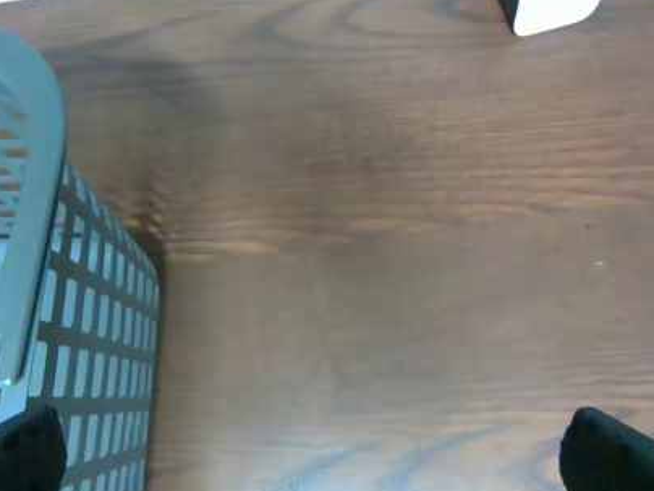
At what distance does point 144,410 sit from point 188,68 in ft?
1.176

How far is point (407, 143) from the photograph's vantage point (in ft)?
1.733

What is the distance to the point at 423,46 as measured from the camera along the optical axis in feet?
1.835

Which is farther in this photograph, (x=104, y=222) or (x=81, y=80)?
(x=81, y=80)

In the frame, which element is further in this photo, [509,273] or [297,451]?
[509,273]

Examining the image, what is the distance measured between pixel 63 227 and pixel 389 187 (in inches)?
12.59

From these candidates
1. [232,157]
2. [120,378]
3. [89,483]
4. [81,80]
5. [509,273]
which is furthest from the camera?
[81,80]

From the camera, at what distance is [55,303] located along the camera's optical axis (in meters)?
0.261

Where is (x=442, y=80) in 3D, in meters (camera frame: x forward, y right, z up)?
(0.546, 0.118, 0.170)

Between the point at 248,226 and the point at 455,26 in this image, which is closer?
the point at 248,226

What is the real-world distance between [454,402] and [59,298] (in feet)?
1.088

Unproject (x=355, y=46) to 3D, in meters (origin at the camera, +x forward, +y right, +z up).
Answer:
(0.564, 0.029, 0.212)

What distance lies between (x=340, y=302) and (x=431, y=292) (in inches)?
3.27

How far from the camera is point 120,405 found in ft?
1.165

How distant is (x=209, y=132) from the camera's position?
1.788 ft

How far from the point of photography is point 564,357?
0.462m

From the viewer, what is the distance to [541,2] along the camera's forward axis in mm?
518

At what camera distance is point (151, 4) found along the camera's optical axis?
0.597 meters

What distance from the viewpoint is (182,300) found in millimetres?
495

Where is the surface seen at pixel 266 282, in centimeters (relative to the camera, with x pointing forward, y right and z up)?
(49.5, -5.8, -3.5)

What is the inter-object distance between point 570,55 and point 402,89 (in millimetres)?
175

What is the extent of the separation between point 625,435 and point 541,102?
0.512 metres

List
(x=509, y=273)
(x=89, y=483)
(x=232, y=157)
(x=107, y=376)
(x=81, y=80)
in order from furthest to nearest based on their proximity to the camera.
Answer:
(x=81, y=80)
(x=232, y=157)
(x=509, y=273)
(x=107, y=376)
(x=89, y=483)
